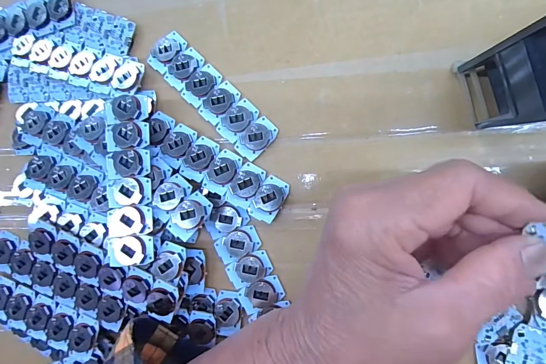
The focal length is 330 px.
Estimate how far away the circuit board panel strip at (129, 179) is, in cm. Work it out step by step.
Endpoints: (127, 94), (130, 266)
Physical span ≈ 10.9 cm
Apparent span = sqrt((130 - 127)^2 + (266 - 94)^2) = 172 px
Distance from the camera = focal length * physical span / apparent span = 330 * 10.9 / 172 = 20.9 cm
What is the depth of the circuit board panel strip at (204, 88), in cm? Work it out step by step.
Endpoints: (156, 42), (266, 148)
Physical span ≈ 10.6 cm
Apparent span = sqrt((266 - 156)^2 + (148 - 42)^2) = 153 px
Distance from the camera = focal length * physical span / apparent span = 330 * 10.6 / 153 = 22.9 cm
